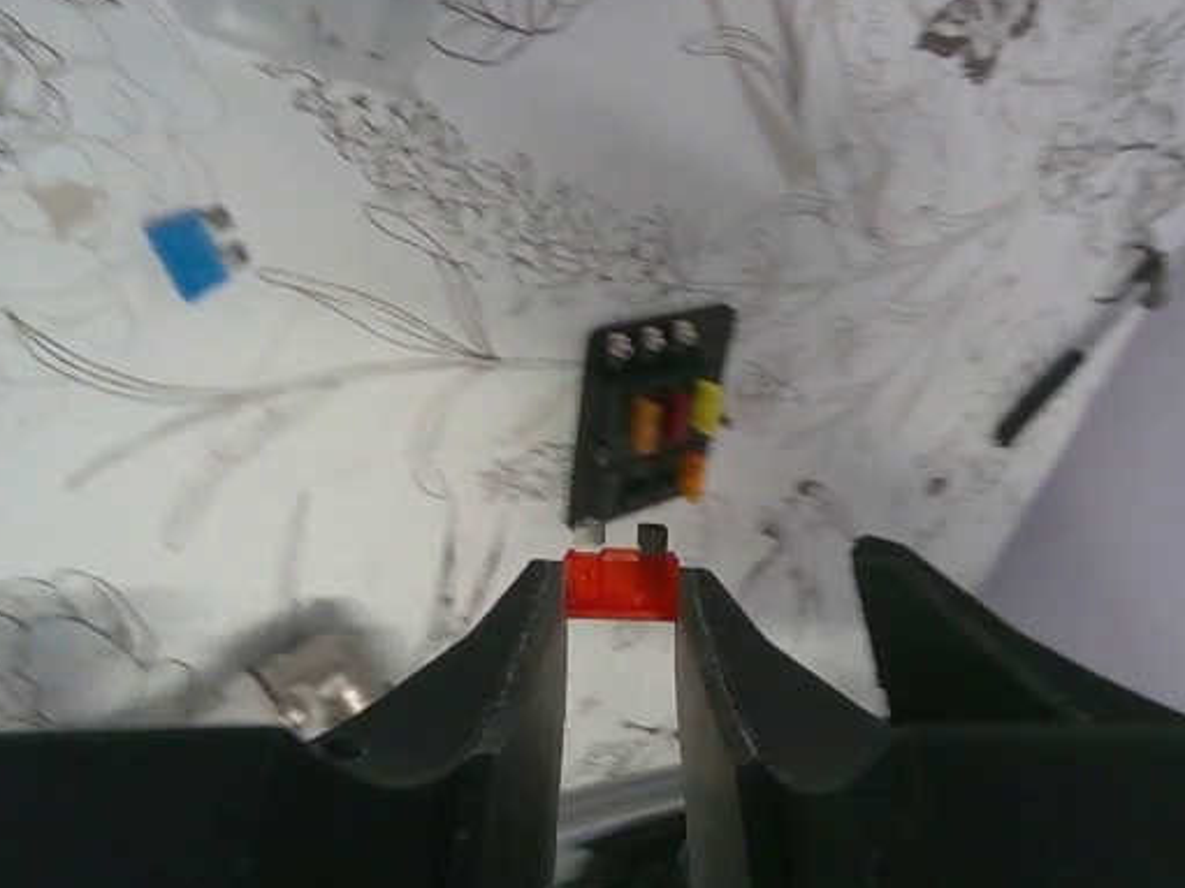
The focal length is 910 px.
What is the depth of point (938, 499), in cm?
57.5
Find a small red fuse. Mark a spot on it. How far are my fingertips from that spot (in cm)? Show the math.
Where the fingertips would meet: at (593, 581), depth ≈ 15.0 cm
Small red fuse: at (622, 580), depth ≈ 14.8 cm
Ahead = object depth − fingertip depth = 14.8 − 15.0 = -0.2 cm
Right of the fingertips ≈ 0.5 cm
Down from the fingertips ≈ 0.0 cm
Total distance = √(ahead² + right² + down²) = √((-0.2)² + 0.5² + 0.0²) = 0.5 cm
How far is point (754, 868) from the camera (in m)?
0.063
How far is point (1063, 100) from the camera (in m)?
0.438
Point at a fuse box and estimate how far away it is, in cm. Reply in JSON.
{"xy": [655, 423], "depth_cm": 31.6}
